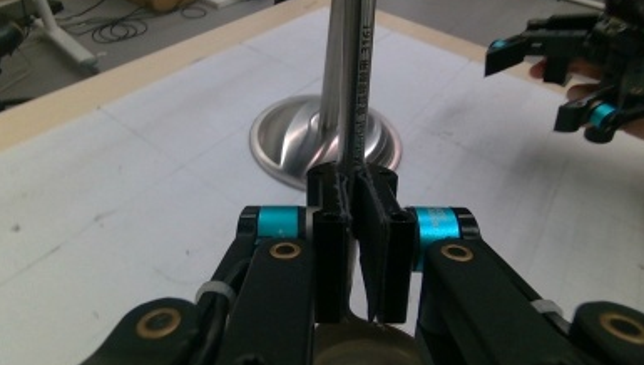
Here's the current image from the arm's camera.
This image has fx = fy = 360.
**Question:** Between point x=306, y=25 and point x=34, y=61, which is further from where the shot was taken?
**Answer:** point x=34, y=61

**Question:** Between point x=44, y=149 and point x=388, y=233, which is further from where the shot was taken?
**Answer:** point x=44, y=149

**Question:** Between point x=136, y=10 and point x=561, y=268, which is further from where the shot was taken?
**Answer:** point x=136, y=10

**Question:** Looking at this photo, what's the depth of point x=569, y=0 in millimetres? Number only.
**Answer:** 2728

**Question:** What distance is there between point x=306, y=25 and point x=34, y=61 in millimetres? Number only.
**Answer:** 1624

